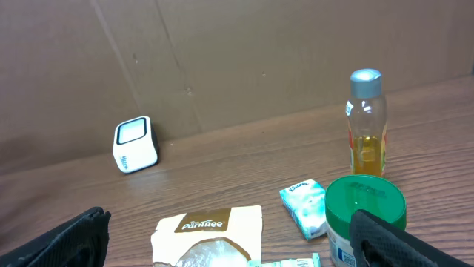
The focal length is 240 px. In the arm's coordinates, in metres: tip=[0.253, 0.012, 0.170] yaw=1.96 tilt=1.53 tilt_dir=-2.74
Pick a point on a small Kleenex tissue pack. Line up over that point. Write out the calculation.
Small Kleenex tissue pack: pixel (304, 196)
Going straight down, the gripper lands: below the image
Gap right in the image ≈ 0.051 m
Gap up in the image ≈ 0.172 m
Image right, in the arm's axes = (cos(yaw), sin(yaw)) = (cos(1.96), sin(1.96)) = (-0.379, 0.925)
Image up, in the arm's axes = (-sin(yaw), cos(yaw)) = (-0.925, -0.379)
Move = gap right × image right + gap up × image up = 0.051 × (-0.379, 0.925) + 0.172 × (-0.925, -0.379) = (-0.178, -0.018) m
Target = tip + move = (0.253, 0.012) + (-0.178, -0.018) = (0.075, -0.006) m
Length of the move = √((-0.178)² + (-0.018)²) = 0.179 m
Lined up already (within 0.02 m)? 0.179 ≥ 0.02, so no
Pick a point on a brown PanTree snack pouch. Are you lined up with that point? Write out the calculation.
Brown PanTree snack pouch: pixel (211, 238)
Going straight down, the gripper lands: below the image
Gap right in the image ≈ -0.070 m
Gap up in the image ≈ 0.130 m
Image right, in the arm's axes = (cos(yaw), sin(yaw)) = (cos(1.96), sin(1.96)) = (-0.379, 0.925)
Image up, in the arm's axes = (-sin(yaw), cos(yaw)) = (-0.925, -0.379)
Move = gap right × image right + gap up × image up = -0.070 × (-0.379, 0.925) + 0.130 × (-0.925, -0.379) = (-0.094, -0.114) m
Target = tip + move = (0.253, 0.012) + (-0.094, -0.114) = (0.159, -0.102) m
Length of the move = √((-0.094)² + (-0.114)²) = 0.148 m
Lined up (within 0.02 m)? 0.148 ≥ 0.02, so no
